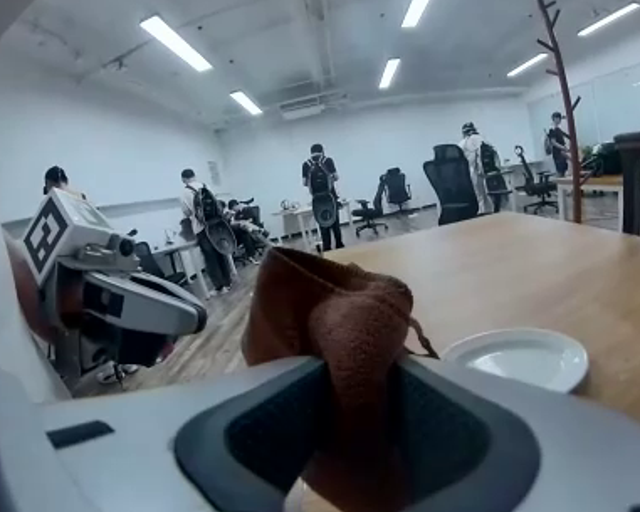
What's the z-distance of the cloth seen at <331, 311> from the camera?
Approximately 0.110 metres.
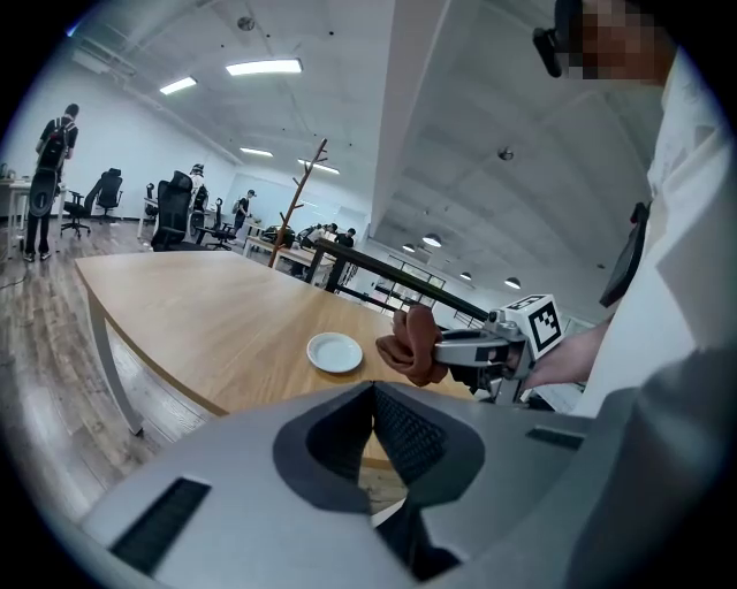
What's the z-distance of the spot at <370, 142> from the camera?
Approximately 3.281 metres.
